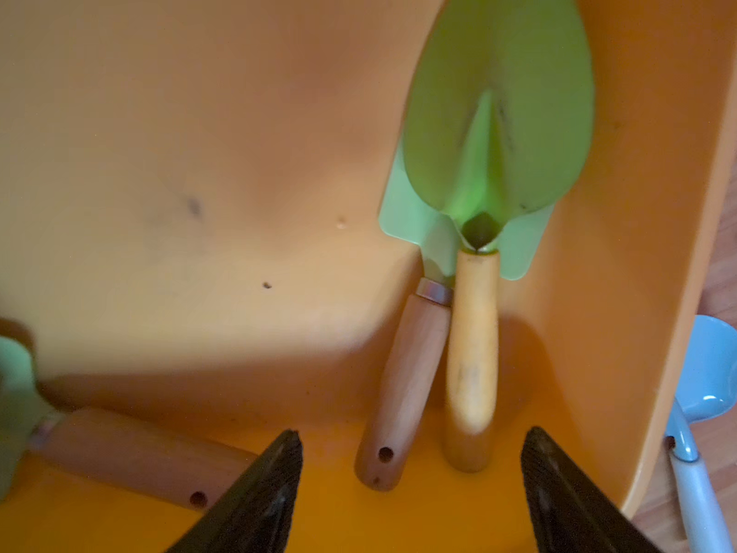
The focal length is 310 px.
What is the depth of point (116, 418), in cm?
13.0
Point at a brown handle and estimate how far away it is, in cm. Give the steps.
Position in the image: (403, 382)
Endpoints: (382, 378), (429, 394)
Size in the image = √((429 - 382)² + (394 - 378)²) = 50 px
Physical size ≈ 2.2 cm
Depth = focal length × physical size / size in the image = 310 × 2.2 / 50 = 13.6 cm
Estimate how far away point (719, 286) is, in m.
0.19
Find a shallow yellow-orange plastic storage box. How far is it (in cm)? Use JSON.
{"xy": [171, 133], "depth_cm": 12.0}
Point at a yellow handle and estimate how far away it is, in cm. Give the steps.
Position in the image: (473, 344)
Endpoints: (467, 472), (477, 254)
Size in the image = √((477 - 467)² + (472 - 254)²) = 218 px
Physical size ≈ 10.4 cm
Depth = focal length × physical size / size in the image = 310 × 10.4 / 218 = 14.8 cm
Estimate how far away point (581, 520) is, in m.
0.07
